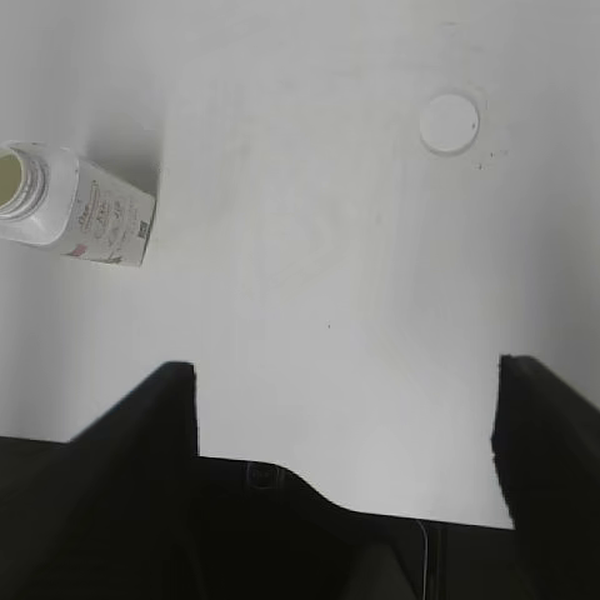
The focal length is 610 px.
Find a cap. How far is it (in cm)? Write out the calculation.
Position in the image: (450, 121)
Edges: (450, 94), (450, 154)
Apparent size = 154 - 94 = 60 px
Real size ~ 4.2 cm
Depth = focal length * real size / apparent size = 610 * 4.2 / 60 = 42.7 cm
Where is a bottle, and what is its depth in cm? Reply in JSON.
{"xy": [61, 206], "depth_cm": 34.4}
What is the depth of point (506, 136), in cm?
40.5
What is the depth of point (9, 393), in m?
0.445
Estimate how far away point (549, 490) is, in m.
0.095
